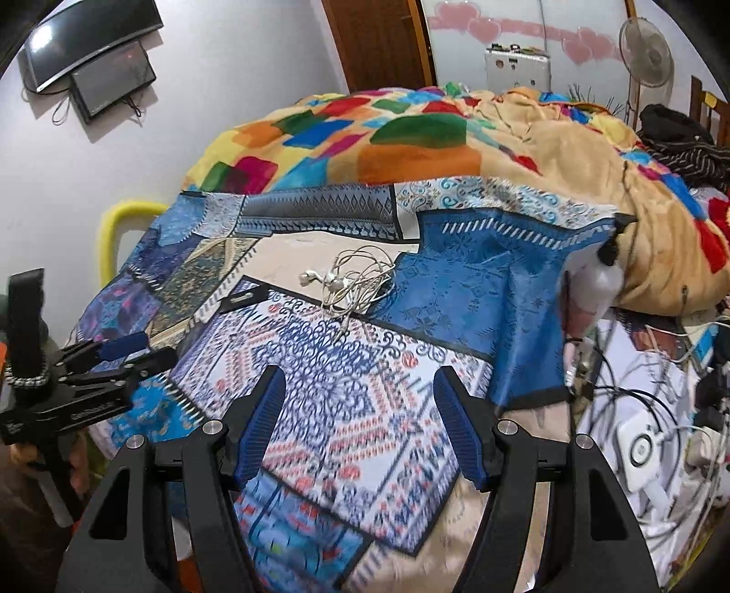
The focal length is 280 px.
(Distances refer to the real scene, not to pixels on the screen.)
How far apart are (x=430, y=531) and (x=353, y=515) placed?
0.059 metres

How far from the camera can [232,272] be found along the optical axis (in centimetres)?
37.4

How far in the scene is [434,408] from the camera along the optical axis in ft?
0.675

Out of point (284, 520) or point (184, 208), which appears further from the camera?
point (184, 208)

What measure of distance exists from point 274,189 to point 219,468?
20.79 inches

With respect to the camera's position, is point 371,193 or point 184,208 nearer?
point 371,193

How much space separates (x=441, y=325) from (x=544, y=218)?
0.197 metres

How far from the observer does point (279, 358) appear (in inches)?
10.60

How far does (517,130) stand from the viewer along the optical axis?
1.727 feet

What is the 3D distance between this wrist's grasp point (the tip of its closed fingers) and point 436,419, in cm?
10.8

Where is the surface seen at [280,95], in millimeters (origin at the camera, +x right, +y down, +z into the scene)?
(-546, -1504, 1589)

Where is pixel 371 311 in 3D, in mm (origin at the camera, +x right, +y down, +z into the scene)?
(15, 9, 277)

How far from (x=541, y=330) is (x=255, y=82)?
203.3cm

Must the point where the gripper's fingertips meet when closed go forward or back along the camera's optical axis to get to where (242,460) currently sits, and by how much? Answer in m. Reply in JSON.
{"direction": "back", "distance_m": 0.063}

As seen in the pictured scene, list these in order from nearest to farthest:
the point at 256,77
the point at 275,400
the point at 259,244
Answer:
the point at 275,400
the point at 259,244
the point at 256,77

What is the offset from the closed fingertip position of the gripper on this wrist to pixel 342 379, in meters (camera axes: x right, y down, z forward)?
(-0.013, 0.031, 0.111)

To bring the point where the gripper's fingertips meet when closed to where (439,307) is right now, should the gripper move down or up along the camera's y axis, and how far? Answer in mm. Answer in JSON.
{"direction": "up", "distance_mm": 31}

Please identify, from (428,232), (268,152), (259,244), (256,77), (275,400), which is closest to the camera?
(275,400)

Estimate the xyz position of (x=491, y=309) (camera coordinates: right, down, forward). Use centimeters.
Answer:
(12.8, 0.7, 24.5)

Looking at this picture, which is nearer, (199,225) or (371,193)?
(371,193)

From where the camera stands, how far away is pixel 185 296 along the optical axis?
1.266 feet

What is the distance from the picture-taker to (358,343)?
259 millimetres

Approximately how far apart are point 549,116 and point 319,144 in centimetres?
67.5

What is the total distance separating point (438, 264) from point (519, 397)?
0.160 meters

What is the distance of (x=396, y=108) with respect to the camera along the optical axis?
2.192 ft

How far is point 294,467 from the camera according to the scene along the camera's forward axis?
201 mm

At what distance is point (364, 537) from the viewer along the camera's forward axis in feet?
0.506
